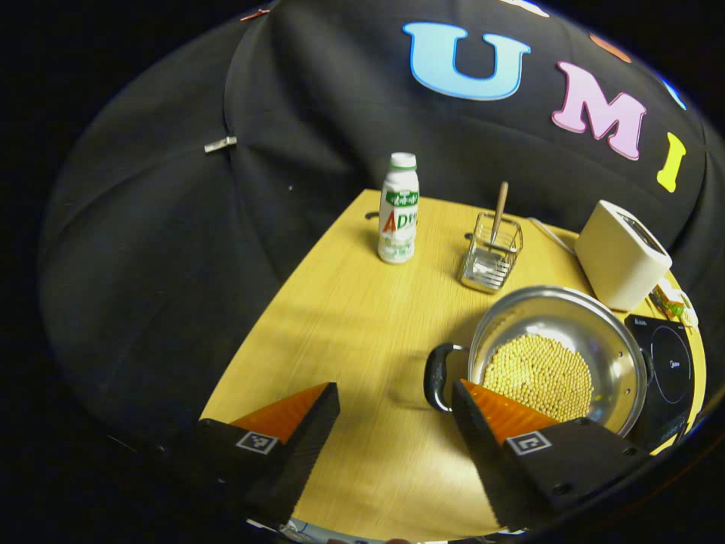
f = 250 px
Depth to the milk bottle seen at (397,209), please. Report lengths in millimeters. Just the number.
Answer: 335
the depth at the shiny pot seen at (555,356)? Report lengths in millimeters. Just the number.
Answer: 239
Estimate the camera's range to the yellow table seen at (336,317). Report lengths in millimeters. Just the number.
Answer: 330
Looking at this photo, is point (477,423) farther from the camera than point (319,301)?
Answer: nope
From the camera's point of view, which is nearer: point (402,365) or point (418,413)?
Answer: point (418,413)
What depth does the camera see point (226,392) at? Report lengths in millimeters. Just the number.
Answer: 237
In terms of distance from the camera, does point (542,310) exceed point (317,443)?
Answer: yep
Work out how far point (542,310) is from the milk bottle seen at (397,209). Report lengths in millimeters. Just the number.
Answer: 266
